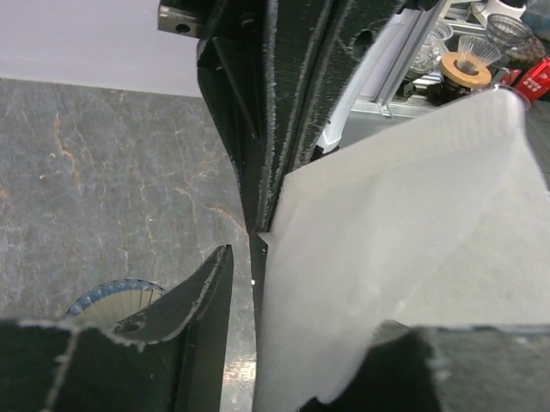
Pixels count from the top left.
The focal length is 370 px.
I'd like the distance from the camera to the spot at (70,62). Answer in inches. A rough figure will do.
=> Estimated at 28 in.
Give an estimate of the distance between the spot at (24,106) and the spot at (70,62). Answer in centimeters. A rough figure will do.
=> 14 cm
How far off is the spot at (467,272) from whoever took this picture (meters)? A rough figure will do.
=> That's 0.08 m.
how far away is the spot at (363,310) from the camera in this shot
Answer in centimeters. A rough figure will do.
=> Looks like 8 cm.
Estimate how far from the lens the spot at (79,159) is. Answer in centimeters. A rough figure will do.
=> It's about 60 cm away.
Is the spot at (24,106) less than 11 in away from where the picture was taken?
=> No.
